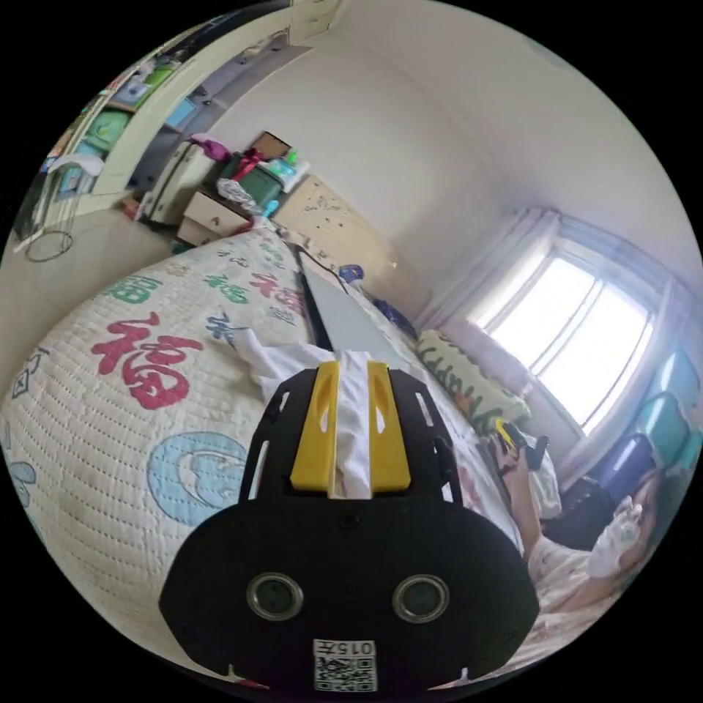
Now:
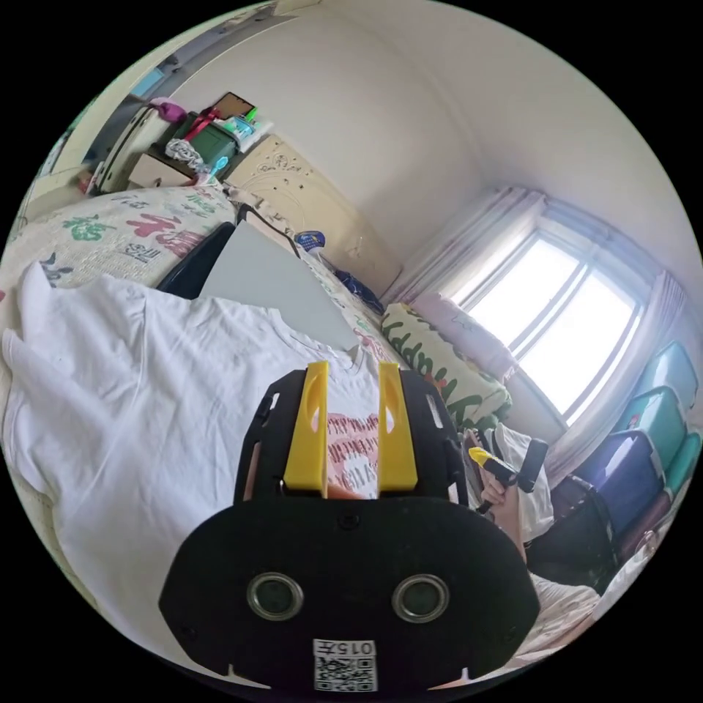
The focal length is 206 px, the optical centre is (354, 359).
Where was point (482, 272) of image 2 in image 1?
[505, 295]
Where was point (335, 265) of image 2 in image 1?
[373, 295]
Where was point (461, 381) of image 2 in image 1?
[486, 397]
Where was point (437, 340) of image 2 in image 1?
[466, 363]
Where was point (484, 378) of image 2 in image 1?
[505, 393]
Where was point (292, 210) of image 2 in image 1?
[334, 247]
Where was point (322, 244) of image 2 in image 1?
[361, 276]
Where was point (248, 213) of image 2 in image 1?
[301, 253]
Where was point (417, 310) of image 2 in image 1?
[447, 336]
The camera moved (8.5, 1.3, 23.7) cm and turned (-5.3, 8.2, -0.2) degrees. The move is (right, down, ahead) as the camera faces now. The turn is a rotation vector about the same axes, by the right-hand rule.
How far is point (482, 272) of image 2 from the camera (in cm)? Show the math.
Same point in image 1: (505, 295)
Lens distortion: too large to triangulate
Depth by eye ~ 178.7 cm
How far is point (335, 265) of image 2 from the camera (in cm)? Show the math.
Same point in image 1: (373, 295)
Lens distortion: small
With the camera's turn undone = (373, 295) rotated by (5.3, -8.2, 0.2) degrees = (344, 274)
Parallax in x = 344 - 335 = 9 px, too small to triangulate
Depth by eye ~ 201.1 cm
